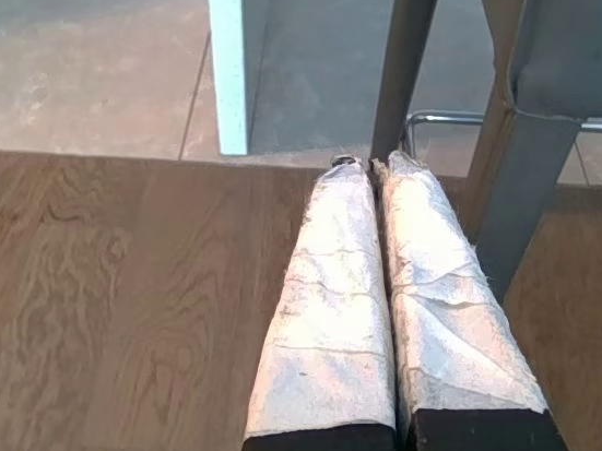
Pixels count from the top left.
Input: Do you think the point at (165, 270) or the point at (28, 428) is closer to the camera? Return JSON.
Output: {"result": "point at (28, 428)"}
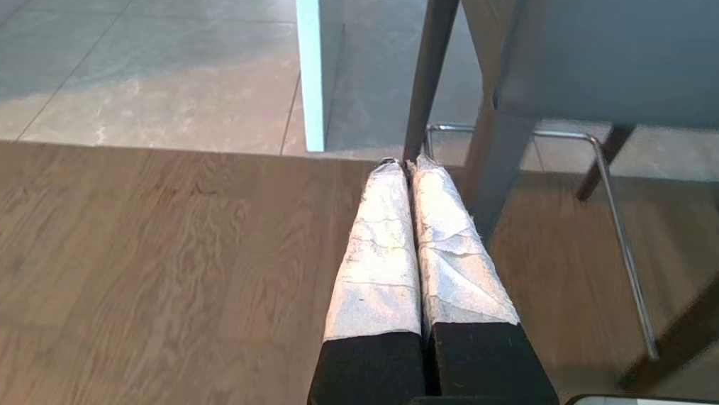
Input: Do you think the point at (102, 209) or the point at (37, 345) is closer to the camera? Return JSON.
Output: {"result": "point at (37, 345)"}
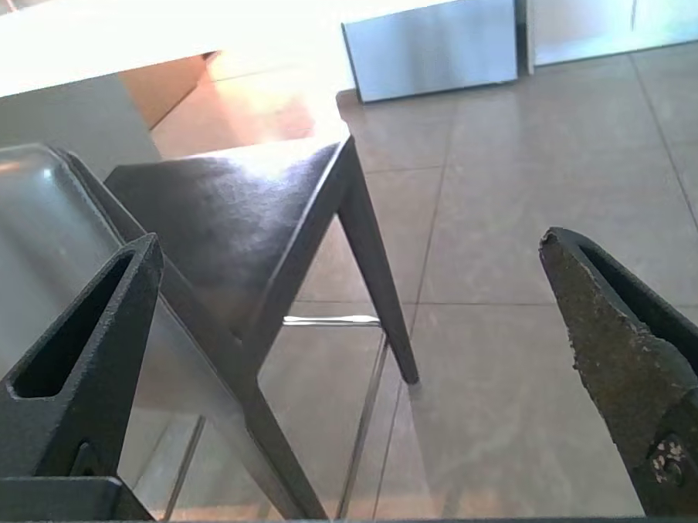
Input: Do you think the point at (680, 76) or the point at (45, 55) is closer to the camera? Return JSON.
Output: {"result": "point at (45, 55)"}
